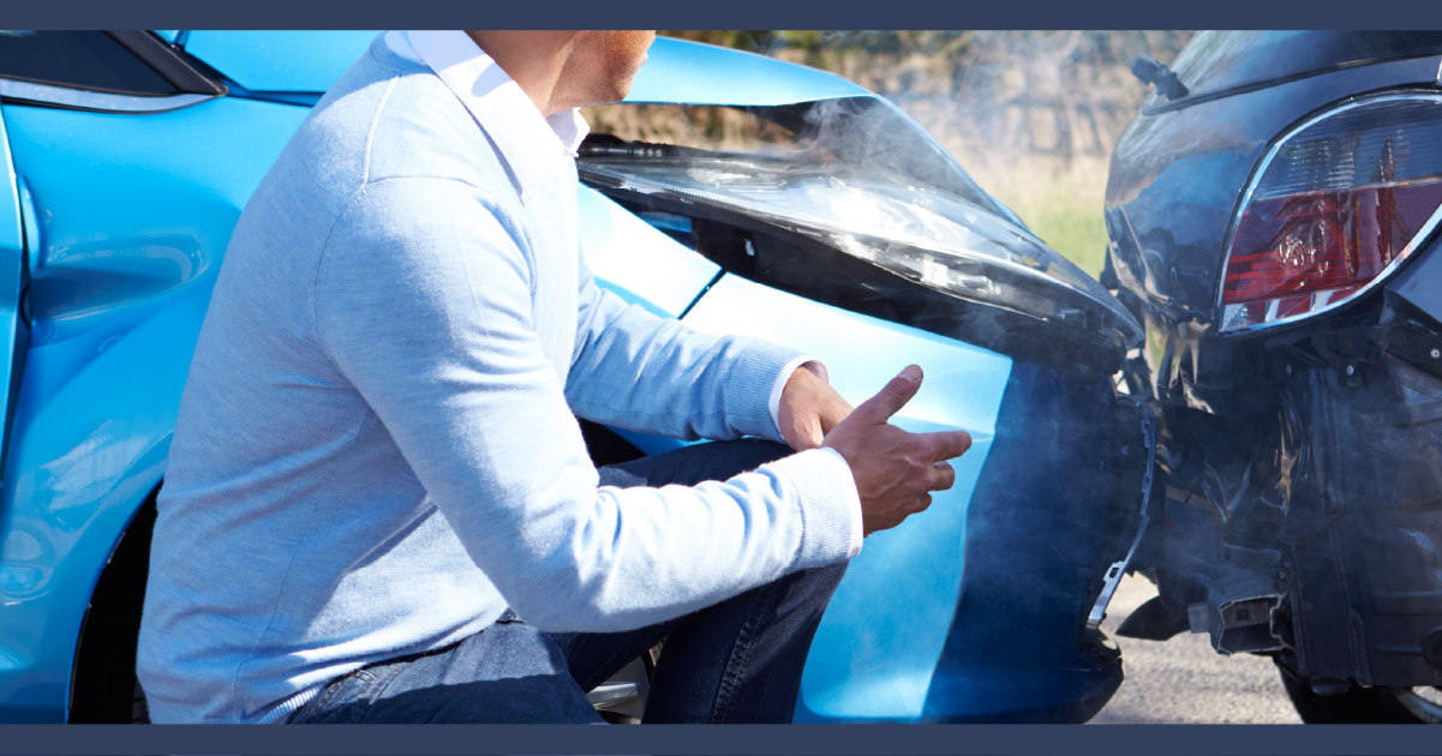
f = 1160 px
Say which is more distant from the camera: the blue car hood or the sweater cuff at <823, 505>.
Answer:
blue car hood
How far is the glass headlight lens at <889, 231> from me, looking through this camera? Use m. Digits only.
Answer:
1.42
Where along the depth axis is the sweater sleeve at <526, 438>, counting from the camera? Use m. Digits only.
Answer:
0.95
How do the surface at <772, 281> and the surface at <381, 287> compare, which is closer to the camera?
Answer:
surface at <381, 287>
